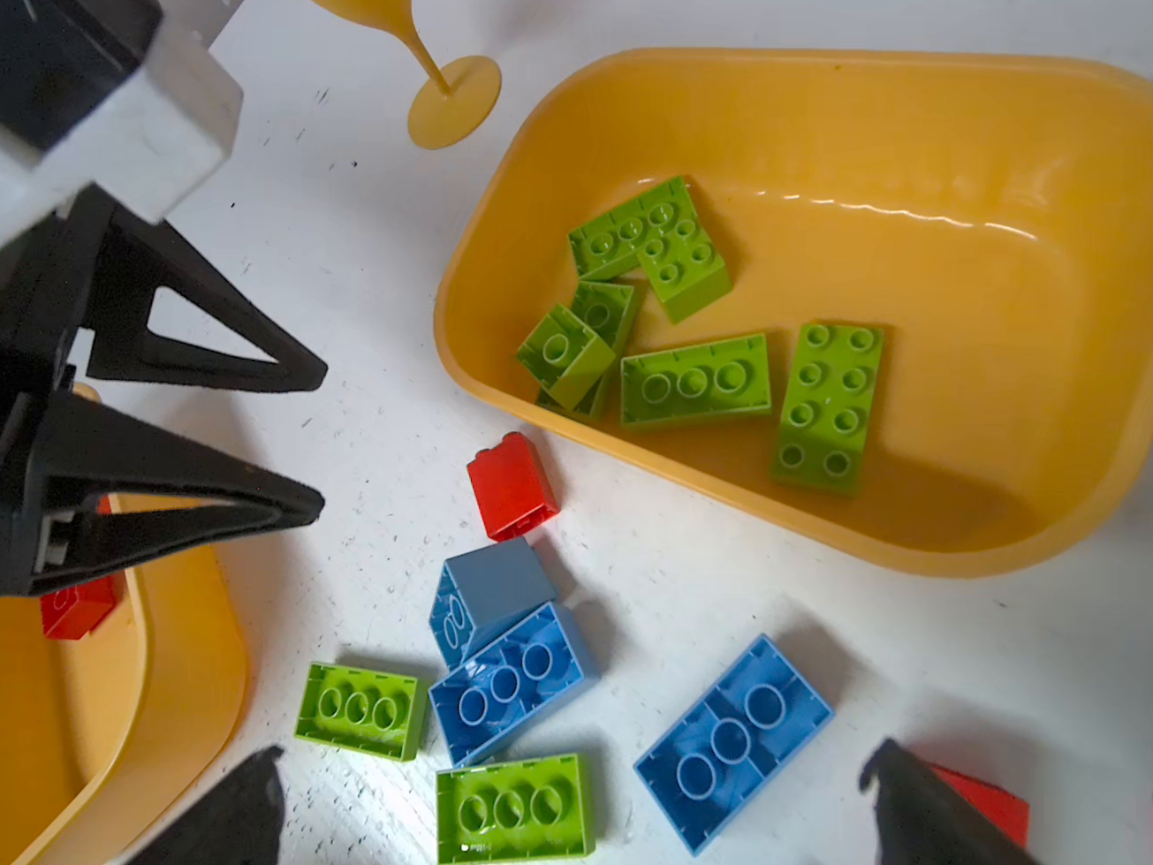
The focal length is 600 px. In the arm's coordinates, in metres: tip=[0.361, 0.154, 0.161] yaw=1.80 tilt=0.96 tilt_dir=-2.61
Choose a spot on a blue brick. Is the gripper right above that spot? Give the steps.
Blue brick: at (762, 712)
Where the gripper would land: (717, 755)
Offset right in the image ≈ 0.016 m
Offset up in the image ≈ 0.013 m
Image right, in the arm's axes = (cos(yaw), sin(yaw)) = (cos(1.80), sin(1.80)) = (-0.227, 0.974)
Image up, in the arm's axes = (-sin(yaw), cos(yaw)) = (-0.974, -0.227)
Move = offset right × image right + offset up × image up = 0.016 × (-0.227, 0.974) + 0.013 × (-0.974, -0.227) = (-0.016, 0.013) m
Target = tip + move = (0.361, 0.154) + (-0.016, 0.013) = (0.345, 0.167) m
Distance to move = √((-0.016)² + 0.013²) = 0.021 m
Lined up (within 0.02 m)? 0.021 ≥ 0.02, so no
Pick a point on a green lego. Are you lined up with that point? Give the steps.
Green lego: at (509, 808)
Where the gripper would land: (717, 755)
Offset right in the image ≈ -0.087 m
Offset up in the image ≈ -0.019 m
Image right, in the arm's axes = (cos(yaw), sin(yaw)) = (cos(1.80), sin(1.80)) = (-0.227, 0.974)
Image up, in the arm's axes = (-sin(yaw), cos(yaw)) = (-0.974, -0.227)
Move = offset right × image right + offset up × image up = -0.087 × (-0.227, 0.974) + (-0.019) × (-0.974, -0.227) = (0.038, -0.080) m
Target = tip + move = (0.361, 0.154) + (0.038, -0.080) = (0.399, 0.074) m
Distance to move = √(0.038² + (-0.080)²) = 0.089 m
Lined up (within 0.02 m)? 0.089 ≥ 0.02, so no
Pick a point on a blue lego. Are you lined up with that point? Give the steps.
Blue lego: at (491, 588)
Where the gripper would land: (717, 755)
Offset right in the image ≈ -0.085 m
Offset up in the image ≈ 0.057 m
Image right, in the arm's axes = (cos(yaw), sin(yaw)) = (cos(1.80), sin(1.80)) = (-0.227, 0.974)
Image up, in the arm's axes = (-sin(yaw), cos(yaw)) = (-0.974, -0.227)
Move = offset right × image right + offset up × image up = -0.085 × (-0.227, 0.974) + 0.057 × (-0.974, -0.227) = (-0.036, -0.096) m
Target = tip + move = (0.361, 0.154) + (-0.036, -0.096) = (0.325, 0.058) m
Distance to move = √((-0.036)² + (-0.096)²) = 0.103 m
Lined up (within 0.02 m)? 0.103 ≥ 0.02, so no
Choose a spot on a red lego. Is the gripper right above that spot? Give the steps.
Red lego: at (509, 484)
Where the gripper would land: (717, 755)
Offset right in the image ≈ -0.087 m
Offset up in the image ≈ 0.104 m
Image right, in the arm's axes = (cos(yaw), sin(yaw)) = (cos(1.80), sin(1.80)) = (-0.227, 0.974)
Image up, in the arm's axes = (-sin(yaw), cos(yaw)) = (-0.974, -0.227)
Move = offset right × image right + offset up × image up = -0.087 × (-0.227, 0.974) + 0.104 × (-0.974, -0.227) = (-0.082, -0.108) m
Target = tip + move = (0.361, 0.154) + (-0.082, -0.108) = (0.279, 0.046) m
Distance to move = √((-0.082)² + (-0.108)²) = 0.136 m
Lined up (within 0.02 m)? 0.136 ≥ 0.02, so no
